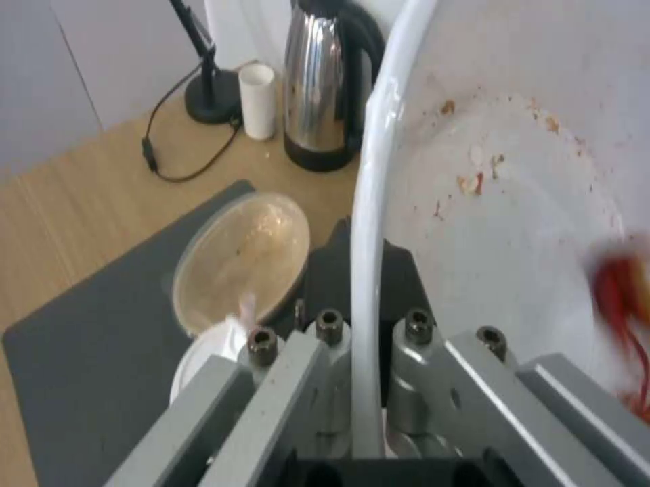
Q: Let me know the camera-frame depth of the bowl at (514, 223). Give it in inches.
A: It's about 7.4 in away.
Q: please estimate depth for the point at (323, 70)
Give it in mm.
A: Approximately 564 mm.
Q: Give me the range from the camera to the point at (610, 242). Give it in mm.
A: Maybe 187 mm.
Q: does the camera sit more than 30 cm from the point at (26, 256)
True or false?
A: true
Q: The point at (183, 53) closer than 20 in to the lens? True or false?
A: false
